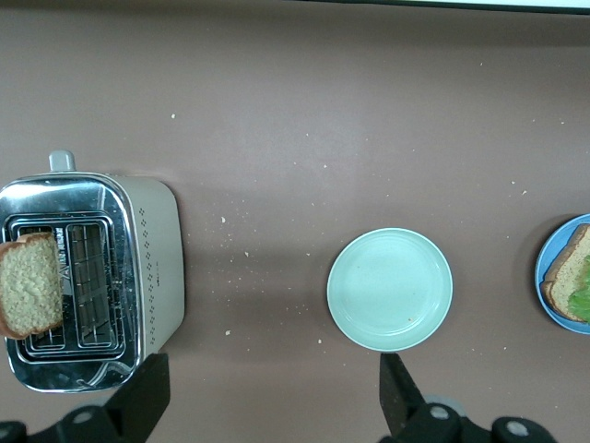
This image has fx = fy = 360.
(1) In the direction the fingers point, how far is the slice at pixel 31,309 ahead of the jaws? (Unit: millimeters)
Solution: Approx. 206 millimeters.
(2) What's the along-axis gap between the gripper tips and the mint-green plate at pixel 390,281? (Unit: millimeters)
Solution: Approx. 407 millimeters.
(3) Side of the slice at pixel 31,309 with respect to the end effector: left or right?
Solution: Left.
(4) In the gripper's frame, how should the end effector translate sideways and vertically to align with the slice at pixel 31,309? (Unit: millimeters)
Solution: Left: 271 millimeters; down: 45 millimeters.
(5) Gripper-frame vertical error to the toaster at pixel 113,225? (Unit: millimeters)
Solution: Up: 42 millimeters.
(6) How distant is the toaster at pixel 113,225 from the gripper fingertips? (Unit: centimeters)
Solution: Approx. 29.6 centimeters.
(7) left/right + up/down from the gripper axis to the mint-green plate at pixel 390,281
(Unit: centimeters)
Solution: Right: 15.9 centimeters; down: 6.5 centimeters.
